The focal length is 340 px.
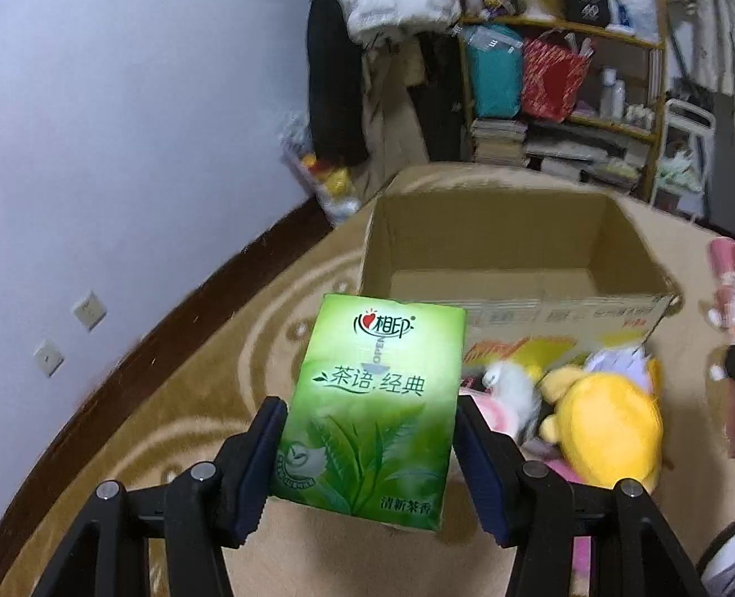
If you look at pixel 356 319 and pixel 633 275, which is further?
pixel 633 275

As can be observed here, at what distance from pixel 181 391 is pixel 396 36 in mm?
1089

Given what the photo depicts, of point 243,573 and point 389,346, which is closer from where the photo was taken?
point 389,346

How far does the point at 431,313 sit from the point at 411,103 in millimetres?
1151

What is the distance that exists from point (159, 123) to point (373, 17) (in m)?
0.65

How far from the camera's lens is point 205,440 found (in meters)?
0.29

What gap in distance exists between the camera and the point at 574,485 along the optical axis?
0.219 feet

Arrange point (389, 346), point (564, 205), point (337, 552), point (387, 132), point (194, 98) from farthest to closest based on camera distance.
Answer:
point (387, 132)
point (194, 98)
point (564, 205)
point (337, 552)
point (389, 346)

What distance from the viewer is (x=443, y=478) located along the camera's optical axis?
0.09 meters

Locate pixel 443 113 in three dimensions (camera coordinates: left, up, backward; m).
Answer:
(-0.278, 0.685, -1.121)

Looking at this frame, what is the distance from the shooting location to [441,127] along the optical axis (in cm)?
113.6

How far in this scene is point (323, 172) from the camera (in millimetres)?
1164

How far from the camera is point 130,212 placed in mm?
802

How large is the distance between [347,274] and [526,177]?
0.39 m

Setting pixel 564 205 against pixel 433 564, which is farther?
pixel 564 205

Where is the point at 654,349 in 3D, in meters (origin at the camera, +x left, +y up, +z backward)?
(-0.300, -0.049, -0.264)

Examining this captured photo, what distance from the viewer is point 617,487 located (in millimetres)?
59

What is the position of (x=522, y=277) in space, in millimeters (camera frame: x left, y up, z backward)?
(-174, 25, -360)

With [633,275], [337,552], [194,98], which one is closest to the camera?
[337,552]

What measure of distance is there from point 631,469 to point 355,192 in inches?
47.32

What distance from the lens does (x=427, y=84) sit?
1050 mm

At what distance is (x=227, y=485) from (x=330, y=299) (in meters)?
0.07

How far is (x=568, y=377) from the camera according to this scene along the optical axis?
0.690 feet
